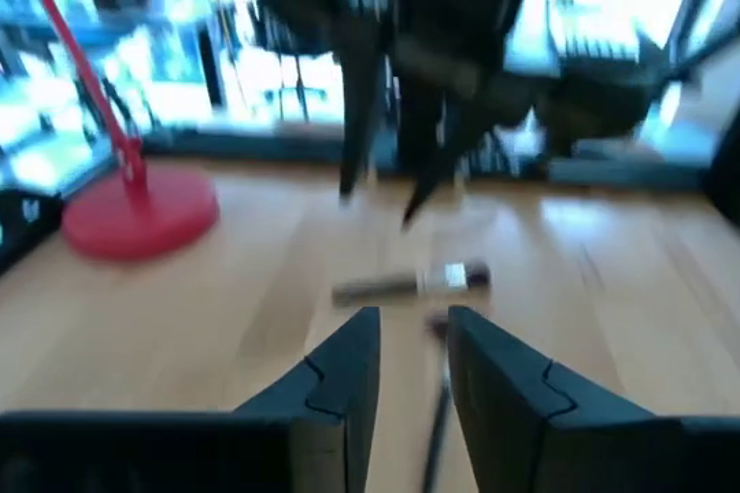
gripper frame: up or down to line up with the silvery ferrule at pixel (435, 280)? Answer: down
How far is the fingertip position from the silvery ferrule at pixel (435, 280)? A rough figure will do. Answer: 30 centimetres
